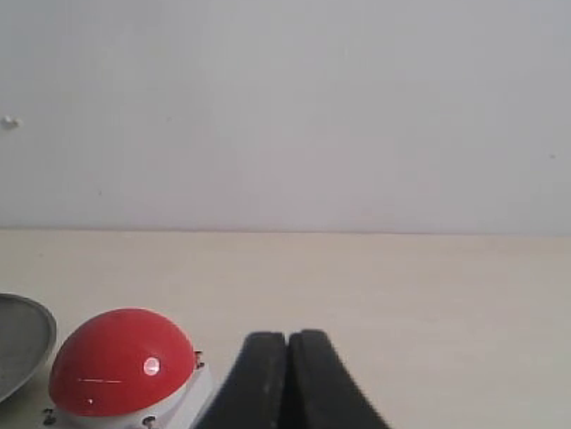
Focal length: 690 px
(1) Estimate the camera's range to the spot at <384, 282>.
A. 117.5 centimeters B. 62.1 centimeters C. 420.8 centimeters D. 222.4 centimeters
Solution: B
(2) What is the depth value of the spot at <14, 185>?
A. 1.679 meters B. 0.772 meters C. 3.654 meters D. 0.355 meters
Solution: B
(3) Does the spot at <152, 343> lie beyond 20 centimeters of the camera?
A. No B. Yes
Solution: B
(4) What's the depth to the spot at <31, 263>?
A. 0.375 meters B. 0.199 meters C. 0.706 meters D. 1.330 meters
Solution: C
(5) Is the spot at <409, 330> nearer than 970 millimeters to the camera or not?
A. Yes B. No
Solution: A
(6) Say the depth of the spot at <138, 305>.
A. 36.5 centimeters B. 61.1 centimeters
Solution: B
